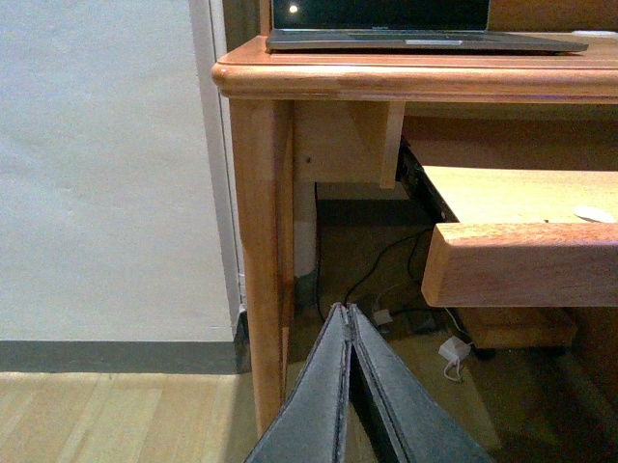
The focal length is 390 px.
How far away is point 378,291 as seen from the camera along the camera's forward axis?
1.218m

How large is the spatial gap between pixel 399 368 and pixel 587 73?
0.320 meters

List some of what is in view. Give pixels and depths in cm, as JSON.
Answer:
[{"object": "white adapter", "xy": [453, 350], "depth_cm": 97.8}]

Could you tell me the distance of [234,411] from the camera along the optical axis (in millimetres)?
845

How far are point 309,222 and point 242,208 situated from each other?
0.608 metres

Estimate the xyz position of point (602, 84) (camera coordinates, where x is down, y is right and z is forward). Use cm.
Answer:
(-11.4, 21.9, 28.5)

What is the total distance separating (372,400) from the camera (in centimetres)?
7.2

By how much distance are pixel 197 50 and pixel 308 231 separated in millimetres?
522

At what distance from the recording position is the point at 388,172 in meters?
0.343

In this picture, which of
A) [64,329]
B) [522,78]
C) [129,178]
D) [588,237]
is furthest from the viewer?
[64,329]

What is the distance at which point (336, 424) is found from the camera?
6.1 centimetres

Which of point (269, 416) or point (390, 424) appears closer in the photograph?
point (390, 424)

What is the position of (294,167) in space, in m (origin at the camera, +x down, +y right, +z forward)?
(-0.157, -0.031, 0.870)

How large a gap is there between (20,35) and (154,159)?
241 millimetres

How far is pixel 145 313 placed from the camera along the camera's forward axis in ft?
2.713

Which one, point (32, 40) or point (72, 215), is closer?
point (32, 40)

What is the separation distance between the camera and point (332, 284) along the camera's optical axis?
4.099 ft

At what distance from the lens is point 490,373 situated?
93.9 cm
